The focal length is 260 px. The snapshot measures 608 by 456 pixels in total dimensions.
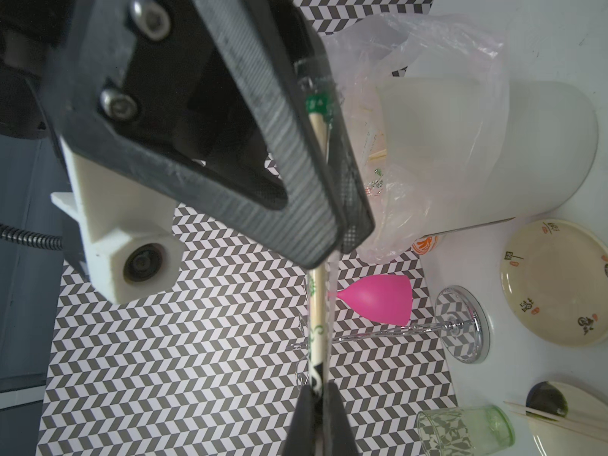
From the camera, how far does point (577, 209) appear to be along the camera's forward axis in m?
0.297

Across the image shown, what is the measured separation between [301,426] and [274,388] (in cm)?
58.6

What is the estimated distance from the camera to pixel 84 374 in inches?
21.33

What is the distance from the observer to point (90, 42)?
0.209ft

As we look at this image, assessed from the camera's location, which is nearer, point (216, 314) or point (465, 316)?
point (465, 316)

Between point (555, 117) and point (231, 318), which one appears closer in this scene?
point (555, 117)

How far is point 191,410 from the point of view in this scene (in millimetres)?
536

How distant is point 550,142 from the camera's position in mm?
257

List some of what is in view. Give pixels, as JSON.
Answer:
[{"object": "clear bag", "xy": [464, 114]}]

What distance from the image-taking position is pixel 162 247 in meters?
0.093

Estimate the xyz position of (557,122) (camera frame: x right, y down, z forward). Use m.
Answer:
(0.251, -0.099, 0.256)

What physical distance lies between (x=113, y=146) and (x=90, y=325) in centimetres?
70.5

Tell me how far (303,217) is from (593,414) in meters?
0.464

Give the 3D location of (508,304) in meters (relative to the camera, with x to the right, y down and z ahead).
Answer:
(0.330, 0.116, 0.401)

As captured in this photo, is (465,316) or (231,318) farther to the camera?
(231,318)

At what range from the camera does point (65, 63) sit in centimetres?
6.9

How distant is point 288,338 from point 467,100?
54.3 centimetres

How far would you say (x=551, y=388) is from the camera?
0.333 metres
